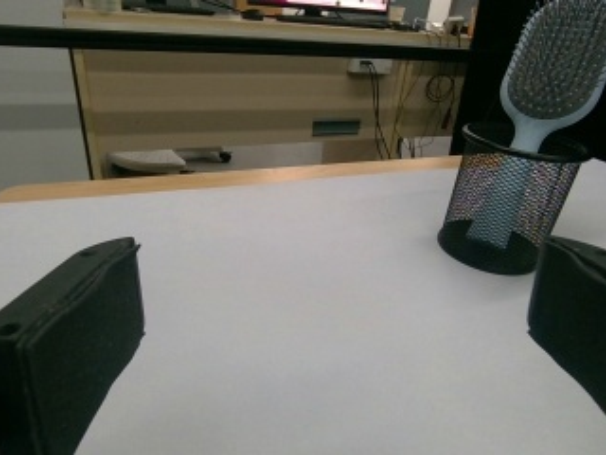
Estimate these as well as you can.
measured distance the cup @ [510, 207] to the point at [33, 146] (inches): 52.6
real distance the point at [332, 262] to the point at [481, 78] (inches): 52.7
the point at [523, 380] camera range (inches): 9.0
